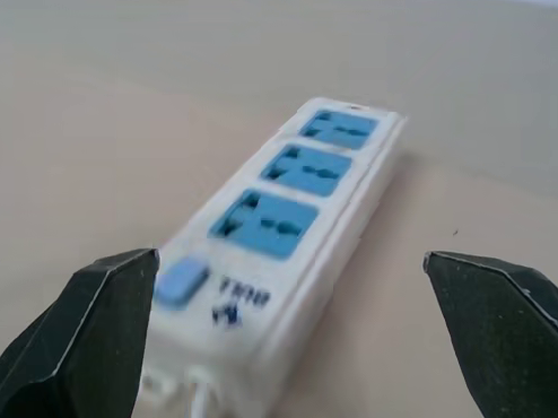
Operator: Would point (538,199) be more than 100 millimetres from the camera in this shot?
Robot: Yes.
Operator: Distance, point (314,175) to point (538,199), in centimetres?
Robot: About 13.4 centimetres.
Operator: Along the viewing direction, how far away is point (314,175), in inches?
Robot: About 8.0 inches.
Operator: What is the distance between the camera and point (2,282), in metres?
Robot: About 0.195 metres.
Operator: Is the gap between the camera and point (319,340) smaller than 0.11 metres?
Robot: No.
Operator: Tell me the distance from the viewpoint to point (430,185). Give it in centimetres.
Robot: About 25.5 centimetres.
